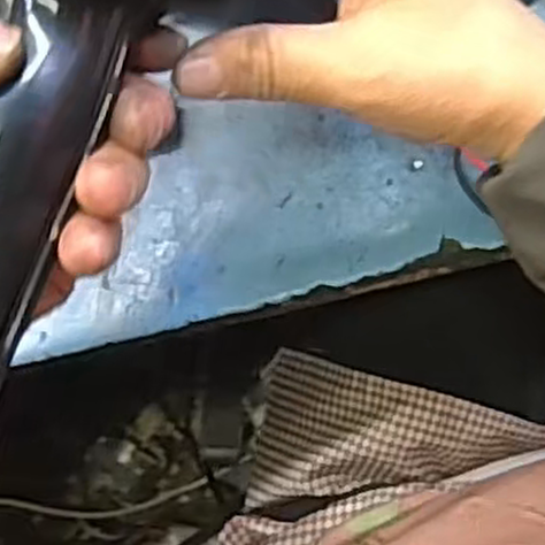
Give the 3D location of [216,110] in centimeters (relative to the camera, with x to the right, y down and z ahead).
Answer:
(-2.6, -8.0, 43.3)

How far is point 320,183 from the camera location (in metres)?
0.410

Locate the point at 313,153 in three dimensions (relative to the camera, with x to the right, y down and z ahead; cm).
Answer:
(2.0, -5.7, 41.7)

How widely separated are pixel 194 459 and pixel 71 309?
831 mm

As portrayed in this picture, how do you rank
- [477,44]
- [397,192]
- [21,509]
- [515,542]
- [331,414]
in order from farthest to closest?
[21,509]
[331,414]
[397,192]
[515,542]
[477,44]

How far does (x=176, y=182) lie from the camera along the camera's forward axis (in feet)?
1.409

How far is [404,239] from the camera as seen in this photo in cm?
39.6

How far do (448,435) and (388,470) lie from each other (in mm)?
40

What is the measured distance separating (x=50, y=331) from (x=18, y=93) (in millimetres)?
188

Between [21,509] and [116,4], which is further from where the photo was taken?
[21,509]

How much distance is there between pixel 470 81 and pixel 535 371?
0.278 m

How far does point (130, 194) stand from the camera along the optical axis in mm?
262

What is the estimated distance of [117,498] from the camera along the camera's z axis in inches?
47.32

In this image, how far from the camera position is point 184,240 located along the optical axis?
1.377ft

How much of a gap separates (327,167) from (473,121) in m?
0.137

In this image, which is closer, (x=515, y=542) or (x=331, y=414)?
(x=515, y=542)

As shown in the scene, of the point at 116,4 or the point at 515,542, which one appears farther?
the point at 515,542

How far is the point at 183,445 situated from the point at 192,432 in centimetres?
2.0

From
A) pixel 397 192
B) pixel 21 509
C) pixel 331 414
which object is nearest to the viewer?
pixel 397 192

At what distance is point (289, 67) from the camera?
0.282 metres

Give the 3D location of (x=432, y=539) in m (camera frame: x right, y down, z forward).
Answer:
(0.068, 0.110, 0.372)

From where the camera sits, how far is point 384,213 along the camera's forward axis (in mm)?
401

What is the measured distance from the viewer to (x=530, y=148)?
27.9 cm
